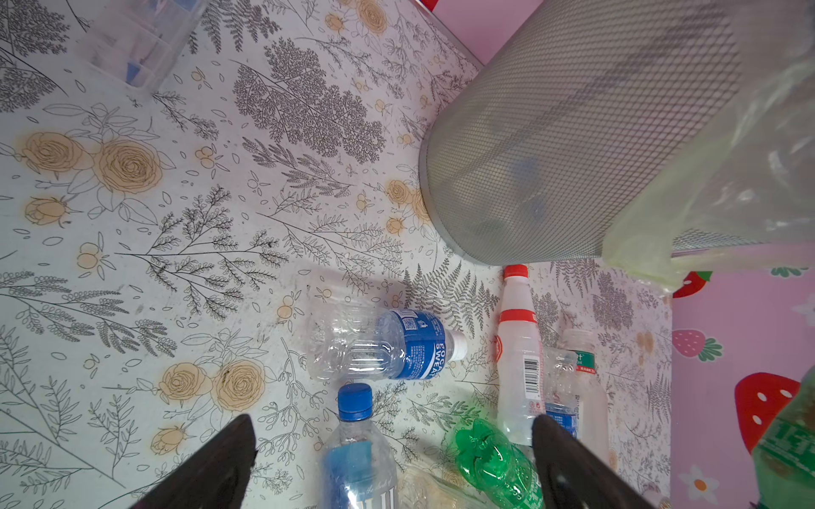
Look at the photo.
find the forward offset of the green bottle located at (x=490, y=462) from the fingertips along the tool axis
(in m)

0.119 meters

How should I move, left or right, to get my gripper in line with the green bottle located at (x=490, y=462)?

Right

How far should the hand move laterally to line up with the blue-labelled bottle located at (x=403, y=342), in m?

Right: 0.009 meters

What depth would a depth sensor at the camera report for the blue-labelled bottle located at (x=403, y=342), in m?

0.253 meters

